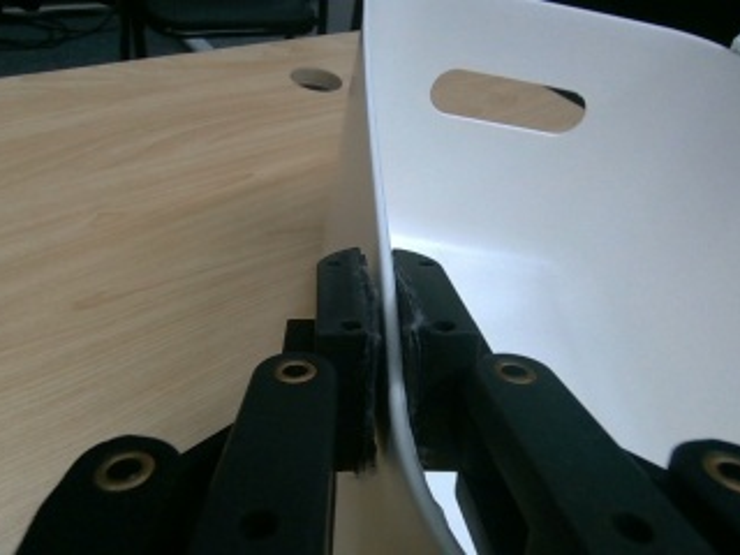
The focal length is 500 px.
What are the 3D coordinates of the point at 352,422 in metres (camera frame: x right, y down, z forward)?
(-0.003, 0.023, 0.080)

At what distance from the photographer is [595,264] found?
30.4cm

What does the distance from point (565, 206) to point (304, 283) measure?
159 mm

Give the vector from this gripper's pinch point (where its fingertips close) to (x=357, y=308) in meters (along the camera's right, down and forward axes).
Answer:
(-0.002, -0.002, -0.029)

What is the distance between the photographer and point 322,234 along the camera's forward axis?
1.046 ft

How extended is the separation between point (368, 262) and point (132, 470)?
62mm

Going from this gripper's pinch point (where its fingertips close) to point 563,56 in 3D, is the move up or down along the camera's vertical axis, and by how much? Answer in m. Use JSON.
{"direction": "up", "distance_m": 0.117}

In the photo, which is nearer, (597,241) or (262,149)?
(597,241)

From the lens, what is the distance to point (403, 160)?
284 mm

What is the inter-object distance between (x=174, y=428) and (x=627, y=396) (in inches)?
8.63

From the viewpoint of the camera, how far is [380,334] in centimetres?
8.6

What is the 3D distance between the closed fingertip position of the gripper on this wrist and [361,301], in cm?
2.7

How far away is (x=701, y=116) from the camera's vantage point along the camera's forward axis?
255 millimetres

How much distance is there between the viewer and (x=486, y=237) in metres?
0.313

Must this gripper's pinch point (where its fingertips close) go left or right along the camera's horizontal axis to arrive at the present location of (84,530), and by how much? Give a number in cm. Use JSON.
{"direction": "left", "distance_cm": 3.0}

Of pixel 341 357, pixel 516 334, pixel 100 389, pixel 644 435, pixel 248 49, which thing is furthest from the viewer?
pixel 248 49

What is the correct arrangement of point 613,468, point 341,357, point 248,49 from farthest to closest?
point 248,49 > point 341,357 > point 613,468

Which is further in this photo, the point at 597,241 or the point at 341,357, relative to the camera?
the point at 597,241

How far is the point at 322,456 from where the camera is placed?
58 millimetres

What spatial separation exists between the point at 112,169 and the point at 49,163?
0.131 feet

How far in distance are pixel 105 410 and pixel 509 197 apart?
24.0 centimetres

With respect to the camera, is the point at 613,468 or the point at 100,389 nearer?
the point at 613,468

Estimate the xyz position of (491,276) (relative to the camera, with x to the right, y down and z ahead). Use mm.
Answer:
(71, -1, 304)

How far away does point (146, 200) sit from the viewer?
30.6 centimetres

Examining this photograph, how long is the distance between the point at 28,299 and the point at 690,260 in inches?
13.02

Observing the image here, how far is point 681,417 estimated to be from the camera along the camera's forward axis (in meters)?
0.247

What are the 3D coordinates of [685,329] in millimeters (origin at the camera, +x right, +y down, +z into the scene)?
(154, 26, 258)
